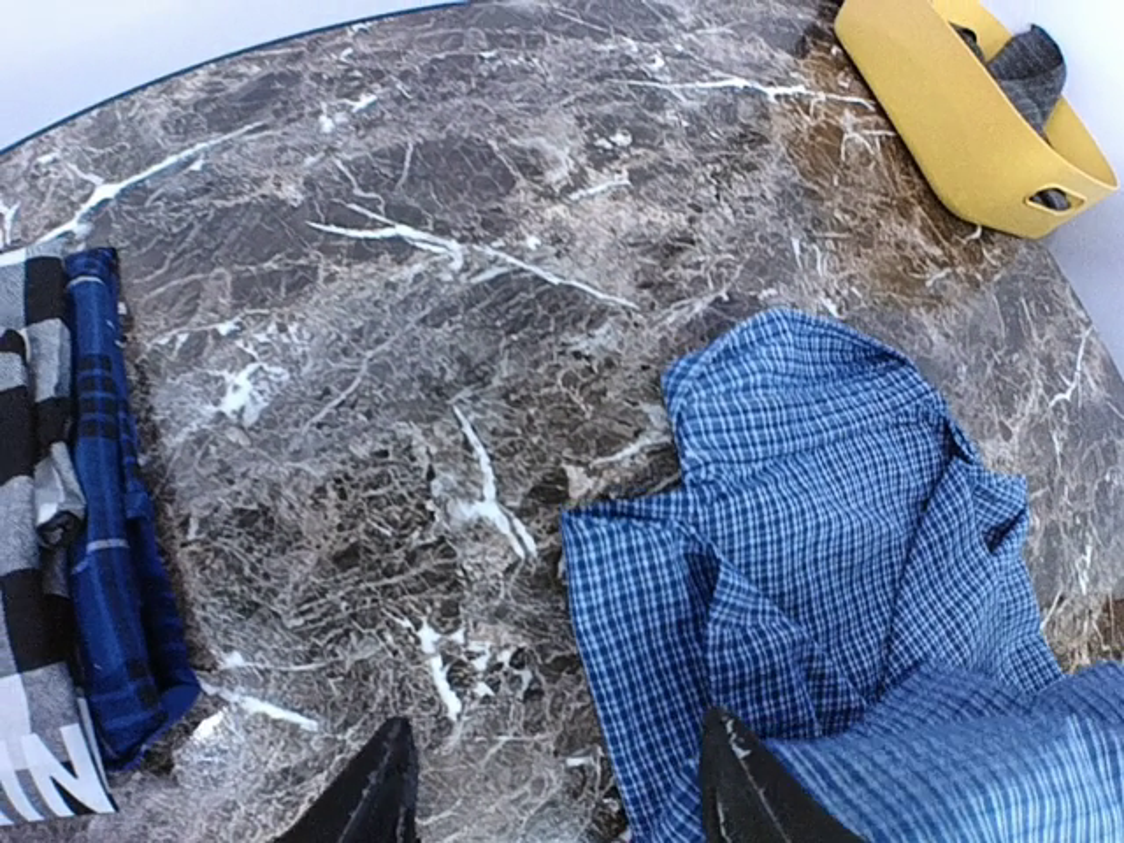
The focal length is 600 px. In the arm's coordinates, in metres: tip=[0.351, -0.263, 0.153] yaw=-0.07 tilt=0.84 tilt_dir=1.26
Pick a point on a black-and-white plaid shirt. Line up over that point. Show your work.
Black-and-white plaid shirt: pixel (32, 525)
Going straight down, the gripper lands at: (470, 696)
Gap right in the picture: about -0.170 m
Gap up in the picture: about 0.044 m
Picture right, in the arm's axes = (cos(yaw), sin(yaw)) = (cos(-0.07), sin(-0.07)) = (0.998, -0.070)
Picture up, in the arm's axes = (-sin(yaw), cos(yaw)) = (0.070, 0.998)
Move = gap right * picture right + gap up * picture up = -0.170 * (0.998, -0.070) + 0.044 * (0.070, 0.998) = (-0.167, 0.056) m
Goal = tip + move = (0.351, -0.263) + (-0.167, 0.056) = (0.184, -0.207) m
Distance to move = sqrt((-0.167)^2 + 0.056^2) = 0.176 m
Lined up already (within 0.02 m)? 0.176 >= 0.02, so no
